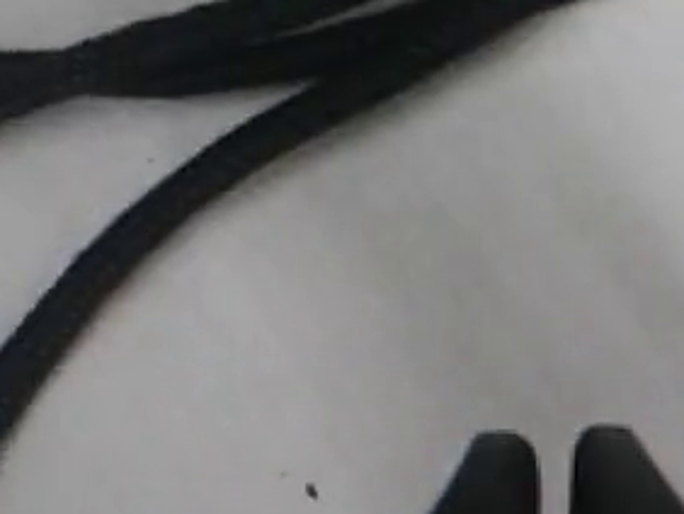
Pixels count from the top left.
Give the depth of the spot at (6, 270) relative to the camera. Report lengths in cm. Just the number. 17.9
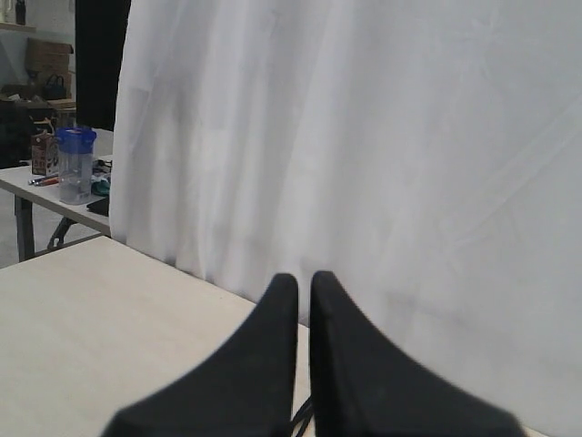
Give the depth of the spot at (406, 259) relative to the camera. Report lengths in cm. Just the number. 67.3
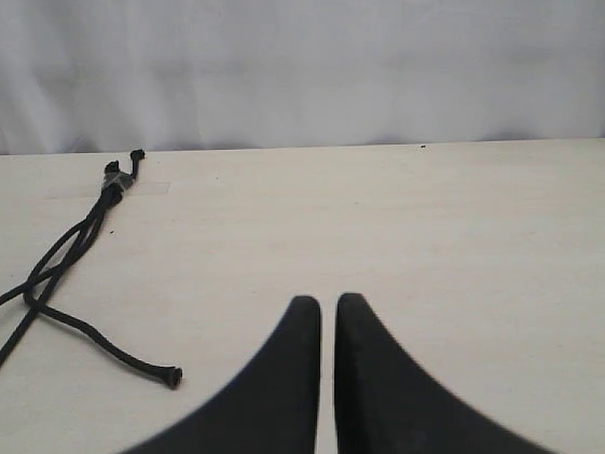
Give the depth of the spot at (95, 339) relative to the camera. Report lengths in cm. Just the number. 41.4
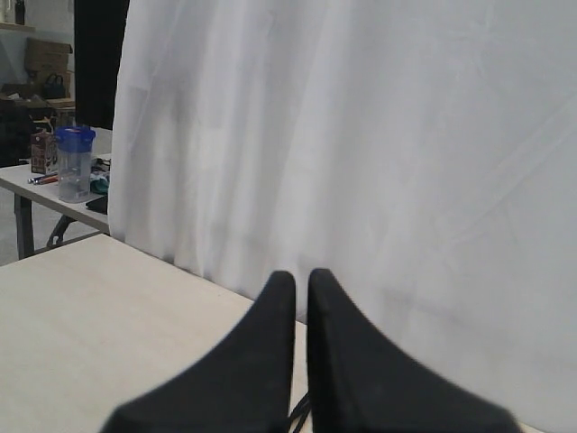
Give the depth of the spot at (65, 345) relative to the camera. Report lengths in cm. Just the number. 64.9
